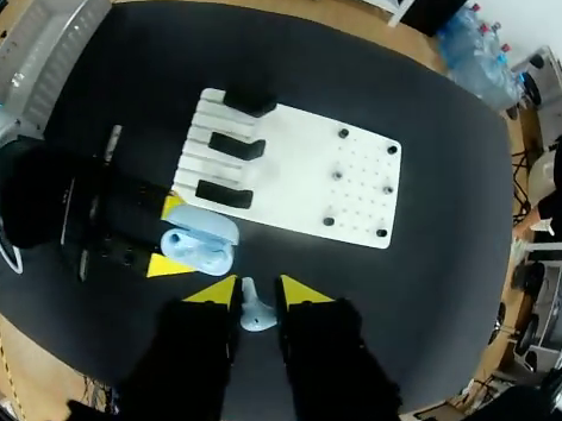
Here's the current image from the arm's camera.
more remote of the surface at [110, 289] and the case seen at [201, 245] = surface at [110, 289]
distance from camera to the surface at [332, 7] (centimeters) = 119.5
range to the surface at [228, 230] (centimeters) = 15.7
